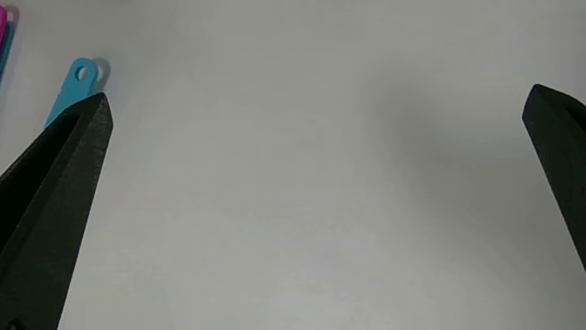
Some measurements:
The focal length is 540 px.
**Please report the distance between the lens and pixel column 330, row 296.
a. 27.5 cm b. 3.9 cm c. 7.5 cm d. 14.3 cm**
a

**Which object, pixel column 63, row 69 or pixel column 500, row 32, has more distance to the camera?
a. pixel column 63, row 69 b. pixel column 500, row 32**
a

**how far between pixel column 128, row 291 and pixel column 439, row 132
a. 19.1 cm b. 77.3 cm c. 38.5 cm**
a

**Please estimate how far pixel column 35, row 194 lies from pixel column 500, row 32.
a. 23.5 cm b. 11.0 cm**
a

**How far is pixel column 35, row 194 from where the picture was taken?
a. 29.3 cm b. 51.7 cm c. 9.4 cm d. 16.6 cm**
c

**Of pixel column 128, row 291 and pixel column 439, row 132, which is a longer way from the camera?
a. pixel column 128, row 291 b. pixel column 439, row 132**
a

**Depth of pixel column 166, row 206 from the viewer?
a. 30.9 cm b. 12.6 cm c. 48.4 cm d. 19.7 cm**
a

